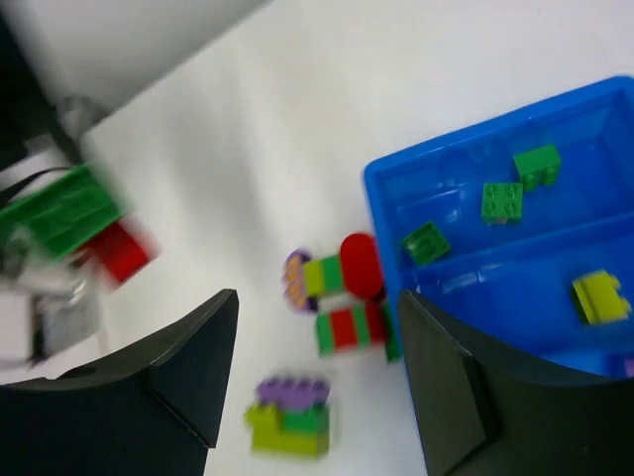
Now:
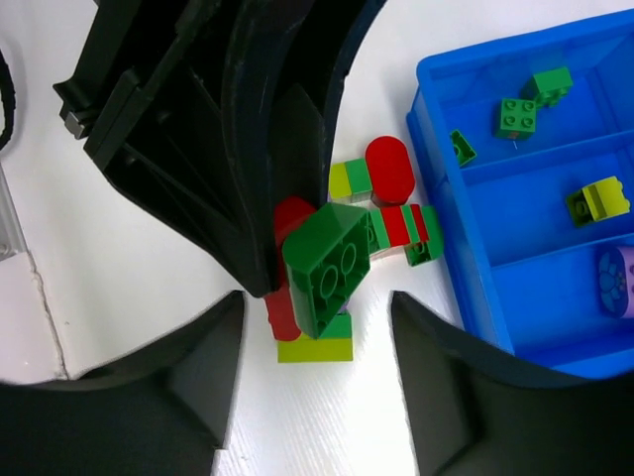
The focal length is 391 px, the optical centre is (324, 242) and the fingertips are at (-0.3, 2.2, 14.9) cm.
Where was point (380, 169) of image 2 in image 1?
[352, 264]
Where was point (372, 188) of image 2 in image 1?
[345, 284]
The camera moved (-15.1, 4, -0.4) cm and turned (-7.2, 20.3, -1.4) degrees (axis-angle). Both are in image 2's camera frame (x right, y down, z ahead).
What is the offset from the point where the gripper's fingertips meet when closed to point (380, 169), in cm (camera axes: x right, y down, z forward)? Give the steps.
Match in image 1: (352, 264)
Lens distortion: small
Corrected for the turn = (352, 264) rotated by (7.2, -20.3, 1.4) degrees = (210, 213)
Parallax in x = 210 - 380 = -170 px
Pixels from centre = 210 - 324 = -114 px
Depth = (focal length × move right - pixels from centre × move ahead) / parallax = (391 × (-15.1) - (-114) × (-0.4)) / (-170) = (-5904.1 - 45.6) / (-170) = -5949.7 / (-170) = 35.0 cm
Right of the camera = (x - centre x) × depth / focal length = (380 - 324) × 35.0 / 391 = 5.0 cm
Down from the camera = (y - centre y) × depth / focal length = (169 - 242) × 35.0 / 391 = -6.5 cm
From the fingertips = (right, down, depth) - fingertips = (5.0, -6.5, 35.0) - (-0.3, 2.2, 14.9) = (5.3, -8.7, 20.1) cm
If I closed now, would that point be between the fingertips? no
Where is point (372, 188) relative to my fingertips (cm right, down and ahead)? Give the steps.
Match in image 1: (345, 284)
Lens distortion: small
Corrected for the turn = (345, 284) rotated by (7.2, -20.3, 1.4) degrees = (202, 234)
Parallax in x = 202 - 372 = -170 px
Pixels from centre = 202 - 324 = -122 px
Depth = (focal length × move right - pixels from centre × move ahead) / parallax = (391 × (-15.1) - (-122) × (-0.4)) / (-170) = (-5904.1 - 48.8) / (-170) = -5952.9 / (-170) = 35.0 cm
Right of the camera = (x - centre x) × depth / focal length = (372 - 324) × 35.0 / 391 = 4.3 cm
Down from the camera = (y - centre y) × depth / focal length = (188 - 242) × 35.0 / 391 = -4.8 cm
From the fingertips = (right, down, depth) - fingertips = (4.3, -4.8, 35.0) - (-0.3, 2.2, 14.9) = (4.6, -7.0, 20.1) cm
If I closed now, would that point be between the fingertips? no
